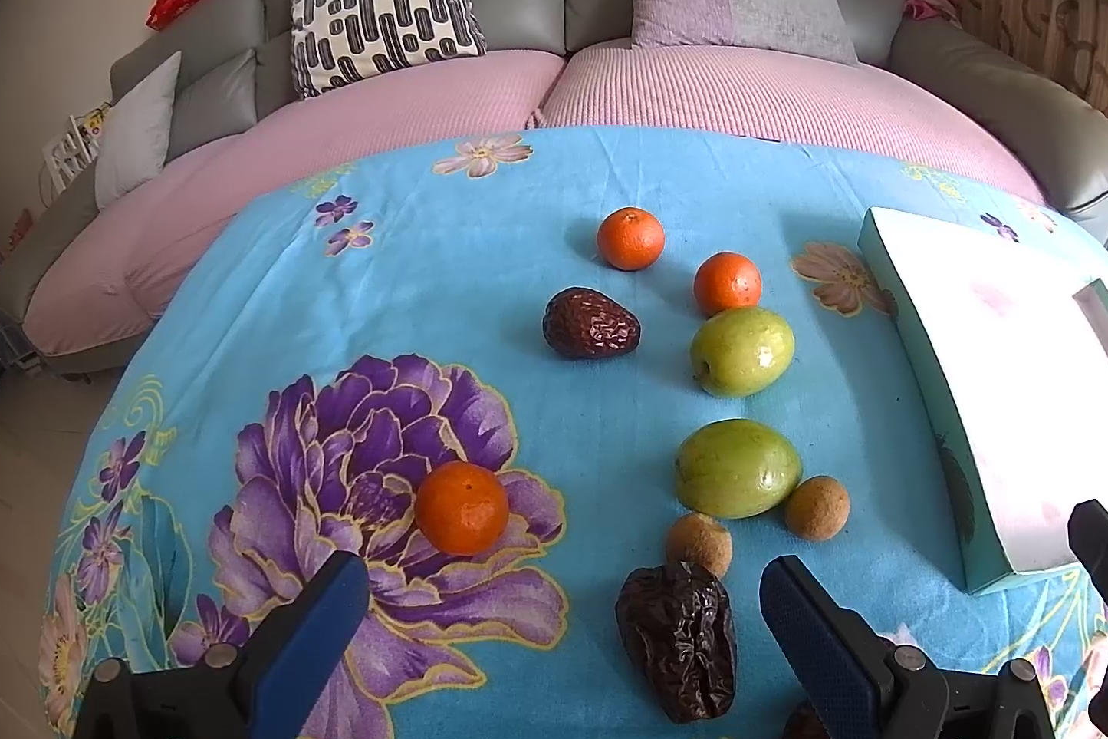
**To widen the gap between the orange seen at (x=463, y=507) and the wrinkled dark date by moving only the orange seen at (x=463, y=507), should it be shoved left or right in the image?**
Left

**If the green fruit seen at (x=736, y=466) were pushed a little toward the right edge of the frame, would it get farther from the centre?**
Yes

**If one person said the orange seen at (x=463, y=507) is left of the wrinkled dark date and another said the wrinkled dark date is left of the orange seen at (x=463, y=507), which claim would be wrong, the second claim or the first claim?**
The second claim

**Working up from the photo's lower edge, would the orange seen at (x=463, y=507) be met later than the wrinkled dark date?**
Yes

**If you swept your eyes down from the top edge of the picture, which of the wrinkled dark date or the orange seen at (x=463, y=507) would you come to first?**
The orange

